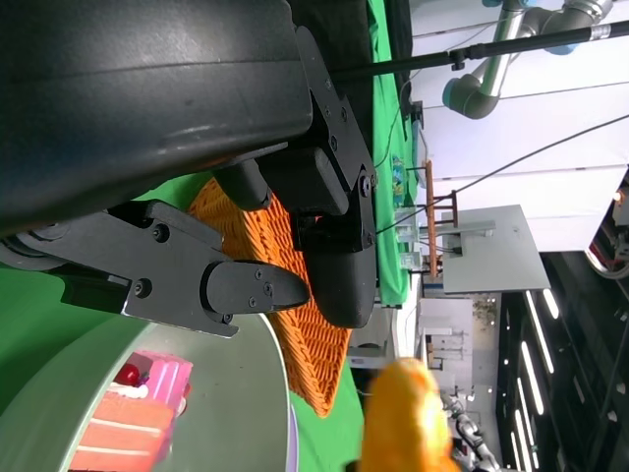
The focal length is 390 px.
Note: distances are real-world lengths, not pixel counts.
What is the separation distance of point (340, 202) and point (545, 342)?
6376mm

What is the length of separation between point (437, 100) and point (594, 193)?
102.3cm

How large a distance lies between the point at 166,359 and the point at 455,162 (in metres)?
2.215

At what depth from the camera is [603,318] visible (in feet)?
15.656

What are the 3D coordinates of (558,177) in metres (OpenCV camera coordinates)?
(1.298, -0.325, 2.084)

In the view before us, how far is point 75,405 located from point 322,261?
0.106 m

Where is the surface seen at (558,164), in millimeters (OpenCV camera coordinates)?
(1270, -386, 2038)

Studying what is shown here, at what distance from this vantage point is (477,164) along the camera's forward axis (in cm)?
220.2

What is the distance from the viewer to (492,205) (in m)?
2.272

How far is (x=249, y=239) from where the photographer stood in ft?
0.982

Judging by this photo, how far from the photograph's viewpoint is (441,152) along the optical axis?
2.199 metres

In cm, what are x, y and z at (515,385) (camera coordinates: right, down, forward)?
(287.7, 221.4, 564.9)

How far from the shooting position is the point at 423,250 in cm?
125.6

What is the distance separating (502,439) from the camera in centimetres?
565.5

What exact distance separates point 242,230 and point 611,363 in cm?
581.5

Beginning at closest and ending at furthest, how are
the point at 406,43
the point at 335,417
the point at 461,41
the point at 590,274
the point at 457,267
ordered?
the point at 335,417 → the point at 406,43 → the point at 457,267 → the point at 461,41 → the point at 590,274

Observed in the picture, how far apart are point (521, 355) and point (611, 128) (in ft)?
15.387

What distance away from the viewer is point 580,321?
5.163 m

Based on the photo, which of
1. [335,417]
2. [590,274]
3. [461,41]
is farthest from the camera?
[590,274]

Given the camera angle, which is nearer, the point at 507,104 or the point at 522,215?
the point at 522,215

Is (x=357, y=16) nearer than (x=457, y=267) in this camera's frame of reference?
Yes

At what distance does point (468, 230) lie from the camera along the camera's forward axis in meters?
1.677

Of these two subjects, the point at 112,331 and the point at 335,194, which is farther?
the point at 112,331
